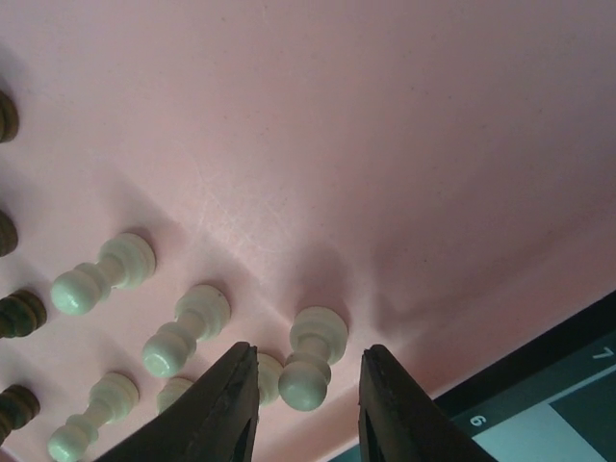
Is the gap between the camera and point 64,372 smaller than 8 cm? no
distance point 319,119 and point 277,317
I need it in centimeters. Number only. 5.7
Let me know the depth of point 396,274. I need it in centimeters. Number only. 9.8
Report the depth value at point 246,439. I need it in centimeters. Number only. 8.1
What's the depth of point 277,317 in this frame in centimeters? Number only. 11.1
